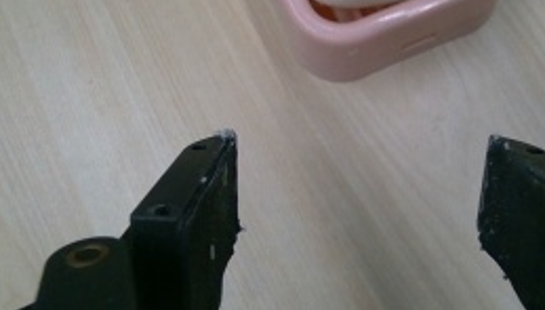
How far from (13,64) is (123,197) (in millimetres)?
77

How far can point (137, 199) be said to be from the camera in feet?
0.606

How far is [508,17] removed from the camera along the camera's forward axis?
0.176 meters

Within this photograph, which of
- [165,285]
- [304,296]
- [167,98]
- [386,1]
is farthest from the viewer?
[167,98]

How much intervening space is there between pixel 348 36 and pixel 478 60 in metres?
0.062

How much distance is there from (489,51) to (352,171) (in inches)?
2.90

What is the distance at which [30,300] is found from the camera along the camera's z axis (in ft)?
0.602

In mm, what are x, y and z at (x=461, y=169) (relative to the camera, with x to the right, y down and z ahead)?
(72, 6, 168)

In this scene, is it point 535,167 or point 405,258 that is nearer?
point 535,167

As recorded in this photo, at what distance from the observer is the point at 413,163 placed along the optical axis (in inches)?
6.74

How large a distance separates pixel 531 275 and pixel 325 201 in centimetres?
9.9

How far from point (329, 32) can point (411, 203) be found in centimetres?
7.0

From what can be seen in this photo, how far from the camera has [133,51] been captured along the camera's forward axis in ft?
0.643

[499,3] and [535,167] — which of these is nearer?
[535,167]

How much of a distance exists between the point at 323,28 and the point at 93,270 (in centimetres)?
11.1

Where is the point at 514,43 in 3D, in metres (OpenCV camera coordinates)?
(0.097, -0.045, 0.173)

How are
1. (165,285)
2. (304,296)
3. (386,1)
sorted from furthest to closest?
(304,296) > (386,1) > (165,285)

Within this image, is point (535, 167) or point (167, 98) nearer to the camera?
point (535, 167)

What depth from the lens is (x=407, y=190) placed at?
170 millimetres

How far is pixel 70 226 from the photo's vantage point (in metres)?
0.186

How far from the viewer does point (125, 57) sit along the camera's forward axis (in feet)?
0.643

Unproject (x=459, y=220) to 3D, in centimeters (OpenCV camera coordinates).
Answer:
(7.0, 2.4, 16.5)

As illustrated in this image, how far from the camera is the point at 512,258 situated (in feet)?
0.278
